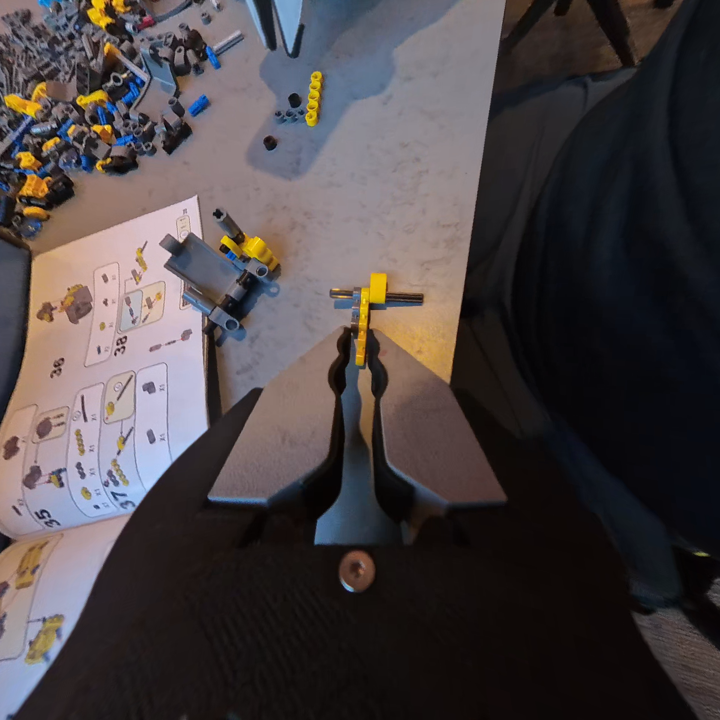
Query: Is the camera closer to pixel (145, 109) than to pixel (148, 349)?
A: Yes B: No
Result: B: No
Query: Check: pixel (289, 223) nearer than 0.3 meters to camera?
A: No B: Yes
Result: B: Yes
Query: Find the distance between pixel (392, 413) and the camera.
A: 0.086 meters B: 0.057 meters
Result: A: 0.086 meters
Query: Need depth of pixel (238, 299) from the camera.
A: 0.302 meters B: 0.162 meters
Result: B: 0.162 meters
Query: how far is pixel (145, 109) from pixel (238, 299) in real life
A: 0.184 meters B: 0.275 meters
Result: A: 0.184 meters
